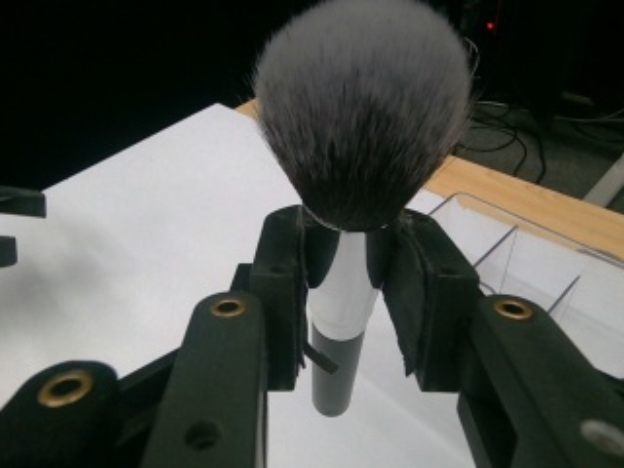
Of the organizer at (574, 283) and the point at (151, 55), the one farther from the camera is the point at (151, 55).
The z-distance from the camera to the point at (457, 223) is 0.28 meters.
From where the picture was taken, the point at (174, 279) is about 0.39 meters away.
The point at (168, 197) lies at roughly 0.49 meters from the camera.
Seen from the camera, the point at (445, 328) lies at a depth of 0.08 meters.
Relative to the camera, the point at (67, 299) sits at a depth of 0.39 meters.
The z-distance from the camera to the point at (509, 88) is 1.81 meters.
